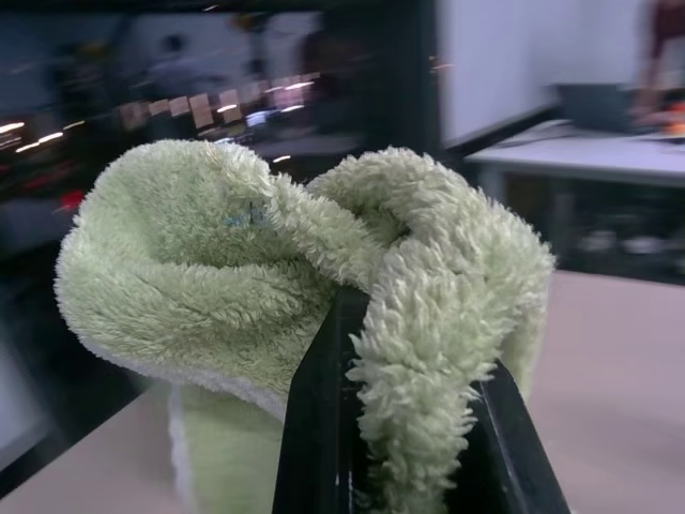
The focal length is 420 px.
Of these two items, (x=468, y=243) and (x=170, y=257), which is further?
(x=170, y=257)

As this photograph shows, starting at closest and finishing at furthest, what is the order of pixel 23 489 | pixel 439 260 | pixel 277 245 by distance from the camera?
pixel 439 260 < pixel 277 245 < pixel 23 489

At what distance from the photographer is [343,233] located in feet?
0.295

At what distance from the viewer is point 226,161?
0.097 meters

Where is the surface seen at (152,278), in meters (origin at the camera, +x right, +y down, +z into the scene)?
(-0.044, 0.005, 0.097)

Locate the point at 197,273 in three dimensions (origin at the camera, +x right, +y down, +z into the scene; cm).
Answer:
(-3.4, 0.4, 9.8)

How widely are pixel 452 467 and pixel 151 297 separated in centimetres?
7.3

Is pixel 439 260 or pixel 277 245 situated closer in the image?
pixel 439 260

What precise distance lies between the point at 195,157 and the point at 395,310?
2.51 inches

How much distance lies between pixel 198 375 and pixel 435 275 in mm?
64

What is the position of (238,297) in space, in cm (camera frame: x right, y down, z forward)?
(-2.4, 0.9, 9.5)

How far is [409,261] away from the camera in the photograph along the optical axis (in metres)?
0.071

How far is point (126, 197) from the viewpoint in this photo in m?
0.103

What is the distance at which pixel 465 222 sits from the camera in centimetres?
7.1

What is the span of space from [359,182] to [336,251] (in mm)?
16

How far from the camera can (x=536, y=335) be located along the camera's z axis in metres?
0.077

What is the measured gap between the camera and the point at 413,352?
0.060 m

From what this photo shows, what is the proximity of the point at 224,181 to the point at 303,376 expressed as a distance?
0.174 feet

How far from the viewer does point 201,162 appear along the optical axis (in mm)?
98

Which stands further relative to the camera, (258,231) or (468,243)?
(258,231)

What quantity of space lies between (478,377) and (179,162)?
81mm

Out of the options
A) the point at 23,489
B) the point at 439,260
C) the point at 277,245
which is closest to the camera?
the point at 439,260

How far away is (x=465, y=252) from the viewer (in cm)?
6.9
